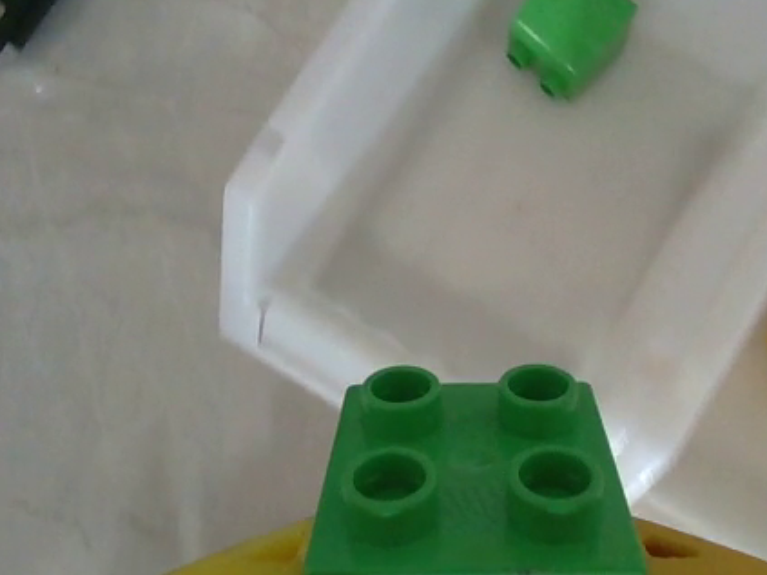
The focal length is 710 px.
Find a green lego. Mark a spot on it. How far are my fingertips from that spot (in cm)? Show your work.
Where the fingertips would meet: at (474, 559), depth ≈ 9.3 cm
Green lego: at (474, 574), depth ≈ 6.0 cm
Forward = object depth - fingertip depth = 6.0 - 9.3 = -3.3 cm
Right of the fingertips ≈ -0.1 cm
Down from the fingertips ≈ -1.1 cm
Distance = √(forward² + right² + down²) = √((-3.3)² + (-0.1)² + (-1.1)²) = 3.5 cm
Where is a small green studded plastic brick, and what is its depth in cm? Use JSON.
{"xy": [570, 26], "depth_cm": 23.4}
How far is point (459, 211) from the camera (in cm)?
25.8
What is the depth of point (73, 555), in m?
0.255
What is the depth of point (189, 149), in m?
0.270
